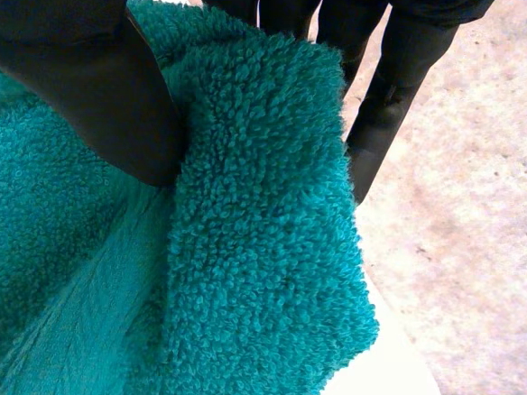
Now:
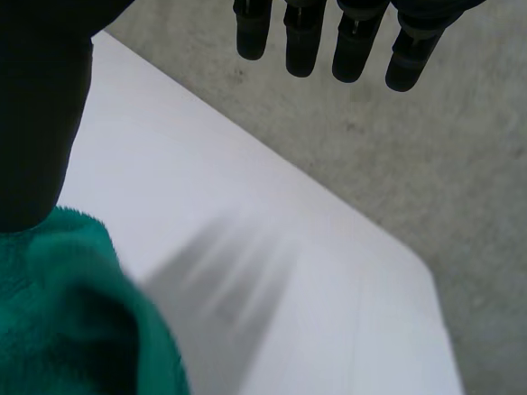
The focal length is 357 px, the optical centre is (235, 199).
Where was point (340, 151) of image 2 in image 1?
[403, 266]
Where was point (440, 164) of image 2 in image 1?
[492, 320]
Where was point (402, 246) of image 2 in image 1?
[426, 371]
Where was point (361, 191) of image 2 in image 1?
[407, 307]
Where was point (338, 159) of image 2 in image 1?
[398, 272]
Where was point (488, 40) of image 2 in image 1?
out of view
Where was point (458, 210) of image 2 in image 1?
[493, 367]
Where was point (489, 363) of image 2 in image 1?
out of view
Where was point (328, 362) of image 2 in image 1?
out of view
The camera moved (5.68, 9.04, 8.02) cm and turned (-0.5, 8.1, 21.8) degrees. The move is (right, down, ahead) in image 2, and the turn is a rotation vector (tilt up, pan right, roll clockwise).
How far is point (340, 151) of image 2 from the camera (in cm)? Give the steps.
Match in image 1: (403, 266)
Lens distortion: small
Without the rotation = (403, 266) rotated by (0.5, -8.1, -21.8) degrees = (357, 205)
Disparity in y = 205 - 151 = 54 px
Pixels from centre = 205 - 199 = 6 px
Depth = (focal length * move down - pixels from centre * move ahead) / disparity = (357 * 9.04 - 6 * 8.02) / 54 = (3227.28 - 48.12) / 54 = 3179.16 / 54 = 58.9 cm
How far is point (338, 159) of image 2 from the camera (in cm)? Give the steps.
Match in image 1: (398, 272)
Lens distortion: small
Without the rotation = (398, 272) rotated by (0.5, -8.1, -21.8) degrees = (355, 212)
Disparity in y = 212 - 159 = 53 px
Pixels from centre = 212 - 199 = 13 px
Depth = (focal length * move down - pixels from centre * move ahead) / disparity = (357 * 9.04 - 13 * 8.02) / 53 = (3227.28 - 104.26) / 53 = 3123.02 / 53 = 58.9 cm
